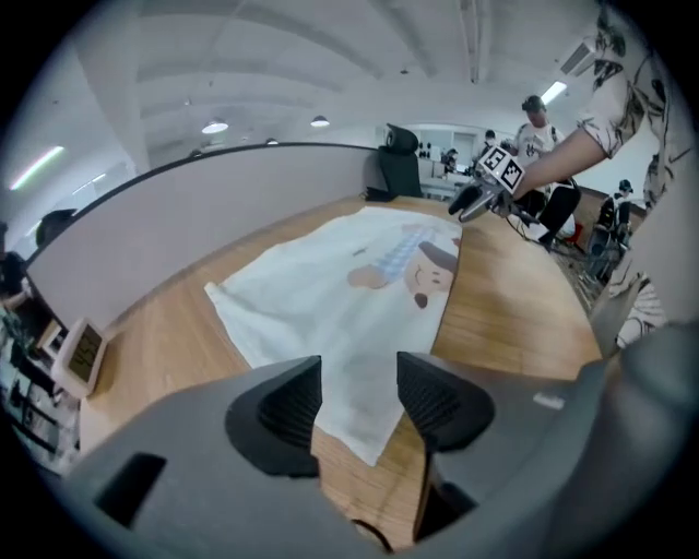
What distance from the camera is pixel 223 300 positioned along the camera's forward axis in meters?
0.209

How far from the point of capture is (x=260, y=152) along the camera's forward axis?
14.73 inches

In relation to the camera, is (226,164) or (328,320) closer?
(328,320)

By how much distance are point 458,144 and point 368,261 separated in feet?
20.455

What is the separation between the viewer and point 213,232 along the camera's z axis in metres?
0.351

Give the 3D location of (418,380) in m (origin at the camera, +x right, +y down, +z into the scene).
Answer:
(0.032, 0.053, 0.072)

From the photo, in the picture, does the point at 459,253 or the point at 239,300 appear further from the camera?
the point at 459,253

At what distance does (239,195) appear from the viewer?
37.8 cm

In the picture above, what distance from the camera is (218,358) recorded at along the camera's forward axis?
5.57 inches

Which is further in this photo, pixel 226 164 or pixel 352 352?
pixel 226 164

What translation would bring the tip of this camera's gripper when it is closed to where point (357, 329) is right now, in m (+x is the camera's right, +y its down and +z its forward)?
(-0.005, 0.003, 0.060)

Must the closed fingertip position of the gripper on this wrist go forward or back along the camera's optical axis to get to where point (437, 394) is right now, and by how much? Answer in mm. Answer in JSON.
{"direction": "back", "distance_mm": 52}

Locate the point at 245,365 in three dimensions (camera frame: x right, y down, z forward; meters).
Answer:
(-0.113, 0.092, 0.139)

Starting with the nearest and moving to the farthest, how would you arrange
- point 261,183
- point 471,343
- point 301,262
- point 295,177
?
point 471,343 < point 301,262 < point 261,183 < point 295,177

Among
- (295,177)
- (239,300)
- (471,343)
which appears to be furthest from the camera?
(295,177)

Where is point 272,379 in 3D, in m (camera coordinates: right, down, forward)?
(-0.036, 0.045, 0.060)

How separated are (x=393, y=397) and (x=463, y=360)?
0.258 ft

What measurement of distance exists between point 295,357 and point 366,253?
199 millimetres

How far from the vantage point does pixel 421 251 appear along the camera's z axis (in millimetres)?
255

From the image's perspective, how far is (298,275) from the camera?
25.0cm

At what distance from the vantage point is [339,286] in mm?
224

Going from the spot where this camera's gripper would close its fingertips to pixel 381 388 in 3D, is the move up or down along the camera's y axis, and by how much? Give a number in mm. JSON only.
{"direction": "down", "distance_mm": 40}

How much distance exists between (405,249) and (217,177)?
0.482 meters

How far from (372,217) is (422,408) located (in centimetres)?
45.2

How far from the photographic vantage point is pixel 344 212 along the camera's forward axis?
0.551 m

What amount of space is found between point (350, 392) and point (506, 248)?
44.0cm

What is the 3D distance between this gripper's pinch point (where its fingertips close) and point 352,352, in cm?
4.5
